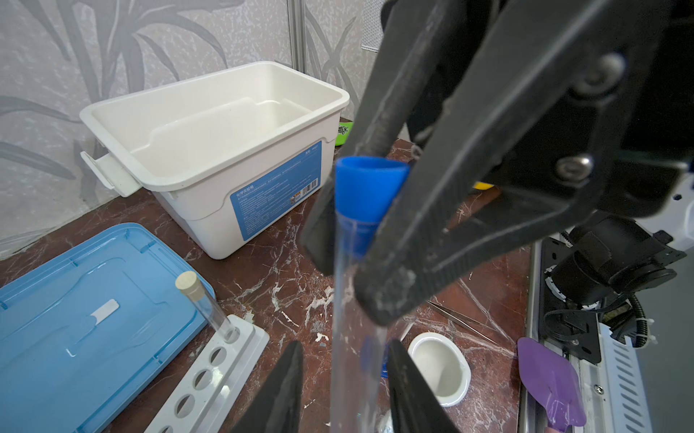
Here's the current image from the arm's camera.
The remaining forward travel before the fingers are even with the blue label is 28.6 cm.
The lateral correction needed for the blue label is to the left.
